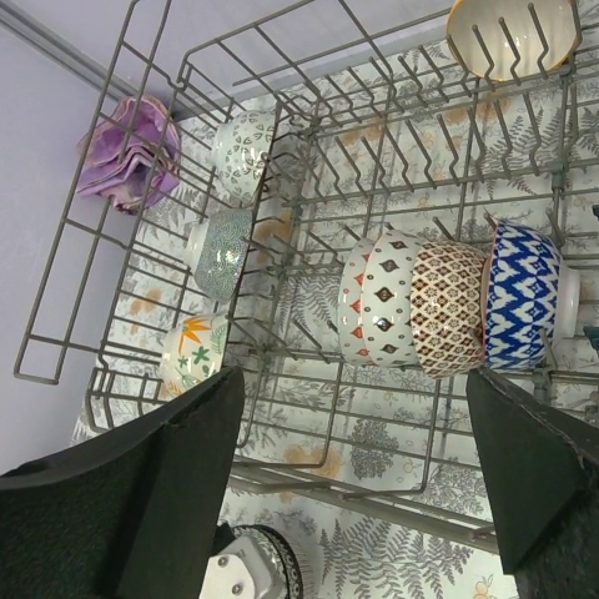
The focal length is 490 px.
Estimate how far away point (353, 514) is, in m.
0.475
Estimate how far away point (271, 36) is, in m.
0.691
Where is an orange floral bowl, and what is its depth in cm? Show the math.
Position in the image: (194, 348)
Edge pixels: (158, 370), (227, 331)
Span in pixels = sqrt((227 - 158)^2 + (370 - 331)^2) = 79 px
Physical span ≈ 8.3 cm
Depth = focal length * physical span / span in pixels = 490 * 8.3 / 79 = 51.5 cm
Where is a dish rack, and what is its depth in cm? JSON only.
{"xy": [407, 142], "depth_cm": 57.5}
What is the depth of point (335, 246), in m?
0.592
